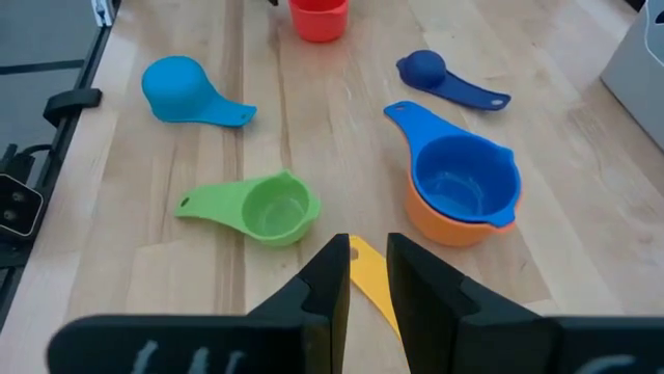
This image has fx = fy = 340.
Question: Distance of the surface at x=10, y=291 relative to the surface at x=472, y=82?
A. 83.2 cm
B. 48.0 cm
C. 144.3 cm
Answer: B

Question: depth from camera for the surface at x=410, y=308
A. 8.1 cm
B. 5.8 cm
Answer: A

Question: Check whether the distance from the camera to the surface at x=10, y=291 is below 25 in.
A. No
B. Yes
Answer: B

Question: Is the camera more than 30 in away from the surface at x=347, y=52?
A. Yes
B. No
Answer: B

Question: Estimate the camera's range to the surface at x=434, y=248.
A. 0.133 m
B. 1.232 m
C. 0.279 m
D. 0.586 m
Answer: C

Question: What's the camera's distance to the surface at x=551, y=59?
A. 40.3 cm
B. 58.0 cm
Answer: A

